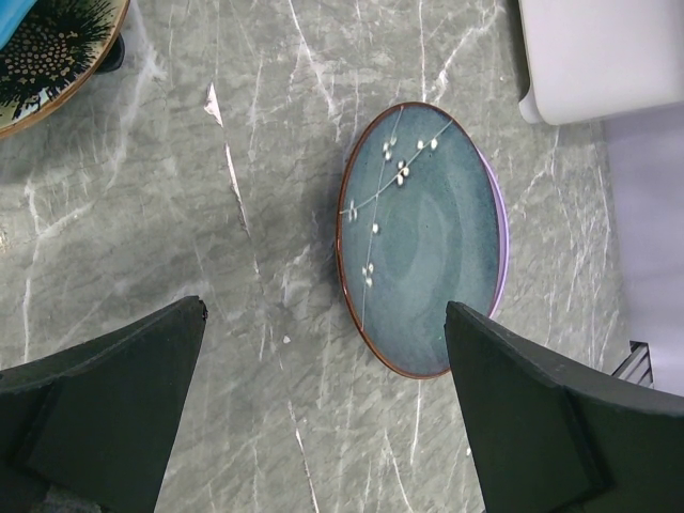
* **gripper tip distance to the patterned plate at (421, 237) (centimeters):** 21.3
